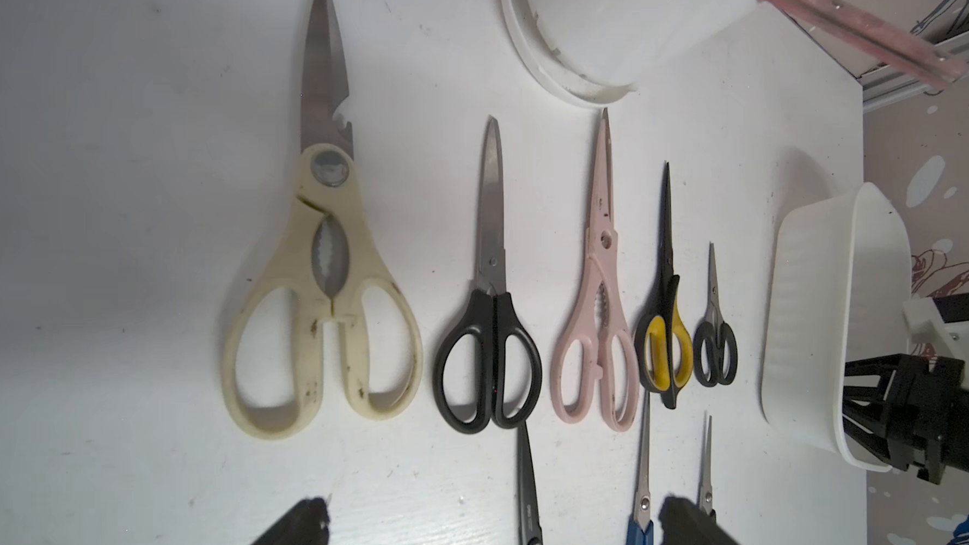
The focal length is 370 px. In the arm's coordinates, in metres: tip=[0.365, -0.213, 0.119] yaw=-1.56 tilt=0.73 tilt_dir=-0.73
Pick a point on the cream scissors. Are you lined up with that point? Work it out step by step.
Cream scissors: pixel (329, 191)
Going straight down, the gripper lands at: (388, 422)
Error right in the picture ≈ -0.030 m
Error up in the picture ≈ 0.102 m
Picture right, in the arm's axes = (cos(yaw), sin(yaw)) = (cos(-1.56), sin(-1.56)) = (0.011, -1.000)
Picture up, in the arm's axes = (-sin(yaw), cos(yaw)) = (1.000, 0.011)
Move = error right · picture right + error up · picture up = -0.030 · (0.011, -1.000) + 0.102 · (1.000, 0.011) = (0.102, 0.031) m
Target = tip + move = (0.365, -0.213) + (0.102, 0.031) = (0.467, -0.182) m
Distance to move = √(0.102² + 0.031²) = 0.107 m
Lined up (within 0.02 m)? 0.107 ≥ 0.02, so no
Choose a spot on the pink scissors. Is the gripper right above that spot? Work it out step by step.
Pink scissors: pixel (601, 238)
Going straight down, the gripper lands at: (388, 422)
Error right in the picture ≈ 0.145 m
Error up in the picture ≈ 0.101 m
Picture right, in the arm's axes = (cos(yaw), sin(yaw)) = (cos(-1.56), sin(-1.56)) = (0.011, -1.000)
Picture up, in the arm's axes = (-sin(yaw), cos(yaw)) = (1.000, 0.011)
Move = error right · picture right + error up · picture up = 0.145 · (0.011, -1.000) + 0.101 · (1.000, 0.011) = (0.103, -0.144) m
Target = tip + move = (0.365, -0.213) + (0.103, -0.144) = (0.468, -0.357) m
Distance to move = √(0.103² + (-0.144)²) = 0.177 m
Lined up (within 0.02 m)? 0.177 ≥ 0.02, so no
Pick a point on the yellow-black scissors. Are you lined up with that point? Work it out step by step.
Yellow-black scissors: pixel (662, 377)
Going straight down, the gripper lands at: (388, 422)
Error right in the picture ≈ 0.199 m
Error up in the picture ≈ 0.008 m
Picture right, in the arm's axes = (cos(yaw), sin(yaw)) = (cos(-1.56), sin(-1.56)) = (0.011, -1.000)
Picture up, in the arm's axes = (-sin(yaw), cos(yaw)) = (1.000, 0.011)
Move = error right · picture right + error up · picture up = 0.199 · (0.011, -1.000) + 0.008 · (1.000, 0.011) = (0.010, -0.199) m
Target = tip + move = (0.365, -0.213) + (0.010, -0.199) = (0.375, -0.412) m
Distance to move = √(0.010² + (-0.199)²) = 0.199 m
Lined up (within 0.02 m)? 0.199 ≥ 0.02, so no
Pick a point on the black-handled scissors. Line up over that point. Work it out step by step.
Black-handled scissors: pixel (713, 336)
Going straight down, the gripper lands at: (388, 422)
Error right in the picture ≈ 0.273 m
Error up in the picture ≈ 0.035 m
Picture right, in the arm's axes = (cos(yaw), sin(yaw)) = (cos(-1.56), sin(-1.56)) = (0.011, -1.000)
Picture up, in the arm's axes = (-sin(yaw), cos(yaw)) = (1.000, 0.011)
Move = error right · picture right + error up · picture up = 0.273 · (0.011, -1.000) + 0.035 · (1.000, 0.011) = (0.038, -0.273) m
Target = tip + move = (0.365, -0.213) + (0.038, -0.273) = (0.403, -0.486) m
Distance to move = √(0.038² + (-0.273)²) = 0.276 m
Lined up before the move (within 0.02 m)? 0.276 ≥ 0.02, so no
